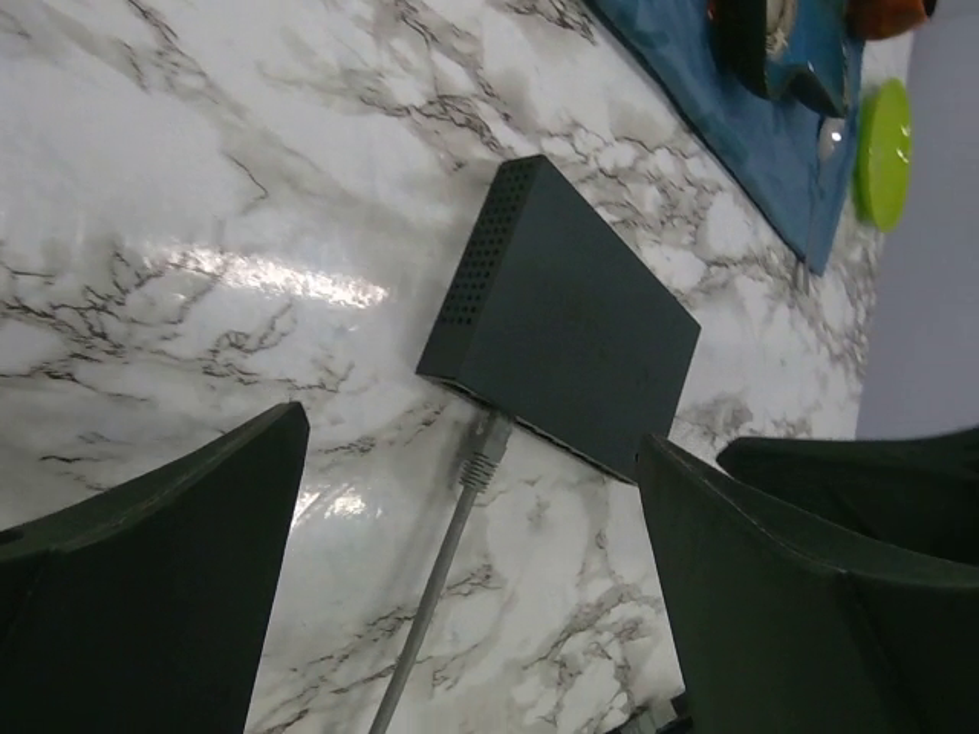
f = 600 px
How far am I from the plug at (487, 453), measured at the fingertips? 3.8 in
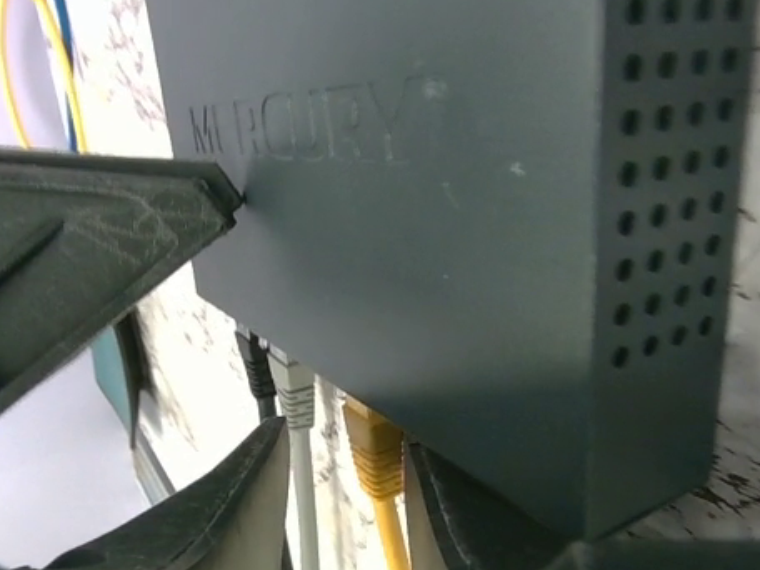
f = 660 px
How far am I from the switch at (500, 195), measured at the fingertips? 3.3 in
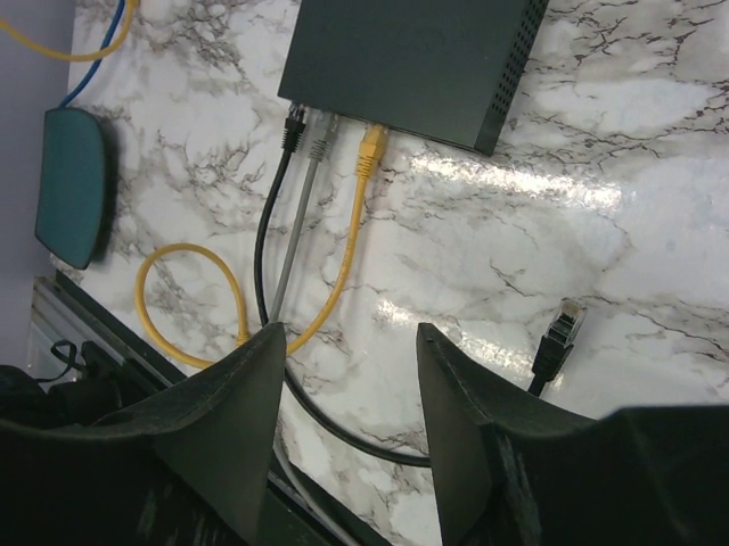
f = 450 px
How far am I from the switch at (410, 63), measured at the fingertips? 6.8 in
